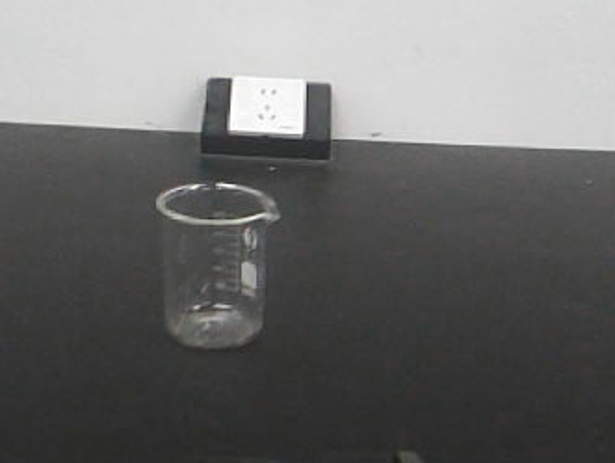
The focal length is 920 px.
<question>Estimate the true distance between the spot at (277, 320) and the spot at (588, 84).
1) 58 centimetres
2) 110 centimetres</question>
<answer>1</answer>
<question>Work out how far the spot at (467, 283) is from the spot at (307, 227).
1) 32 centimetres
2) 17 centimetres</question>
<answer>2</answer>
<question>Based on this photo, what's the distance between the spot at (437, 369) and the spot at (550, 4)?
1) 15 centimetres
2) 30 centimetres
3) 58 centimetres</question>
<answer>3</answer>
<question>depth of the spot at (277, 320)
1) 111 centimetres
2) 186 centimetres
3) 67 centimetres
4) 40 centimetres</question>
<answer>3</answer>
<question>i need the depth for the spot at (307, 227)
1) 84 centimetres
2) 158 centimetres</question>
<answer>1</answer>
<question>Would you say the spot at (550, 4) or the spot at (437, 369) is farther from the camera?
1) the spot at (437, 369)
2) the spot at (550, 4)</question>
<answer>2</answer>
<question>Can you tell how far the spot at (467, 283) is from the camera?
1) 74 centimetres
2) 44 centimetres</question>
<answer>1</answer>
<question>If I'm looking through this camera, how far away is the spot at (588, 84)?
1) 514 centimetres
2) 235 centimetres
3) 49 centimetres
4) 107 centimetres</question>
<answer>4</answer>
